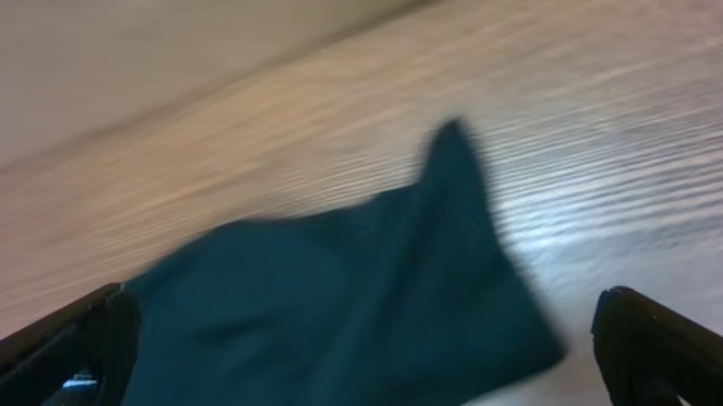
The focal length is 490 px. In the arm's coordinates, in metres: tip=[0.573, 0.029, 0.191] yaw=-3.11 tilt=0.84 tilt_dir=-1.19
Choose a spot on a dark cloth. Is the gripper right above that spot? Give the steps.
Dark cloth: pixel (358, 306)
Where the gripper would land: (488, 312)
Gap right in the image ≈ -0.072 m
Gap up in the image ≈ 0.002 m
Image right, in the arm's axes = (cos(yaw), sin(yaw)) = (cos(-3.11), sin(-3.11)) = (-1.000, -0.032)
Image up, in the arm's axes = (-sin(yaw), cos(yaw)) = (0.032, -1.000)
Move = gap right × image right + gap up × image up = -0.072 × (-1.000, -0.032) + 0.002 × (0.032, -1.000) = (0.072, 0.000) m
Target = tip + move = (0.573, 0.029) + (0.072, 0.000) = (0.645, 0.029) m
Length of the move = √(0.072² + 0.000²) = 0.072 m
Lined up (within 0.02 m)? 0.072 ≥ 0.02, so no
